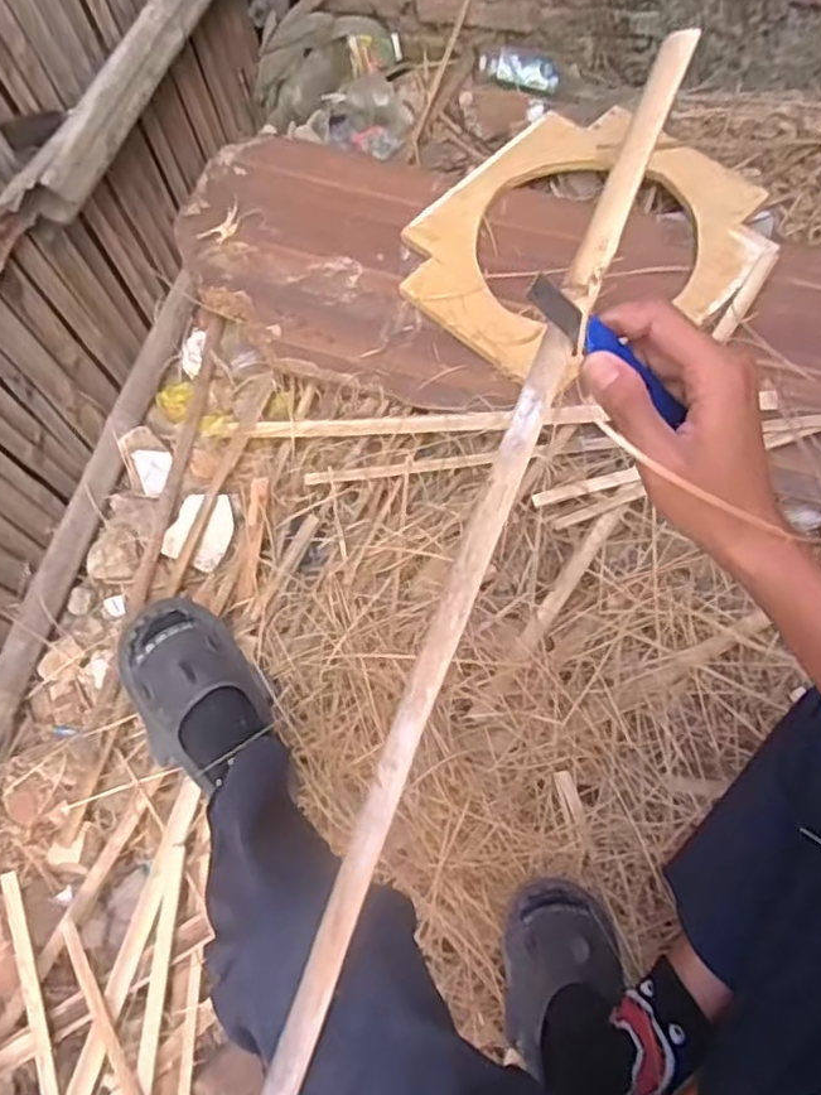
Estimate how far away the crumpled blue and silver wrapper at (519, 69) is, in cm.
138.1
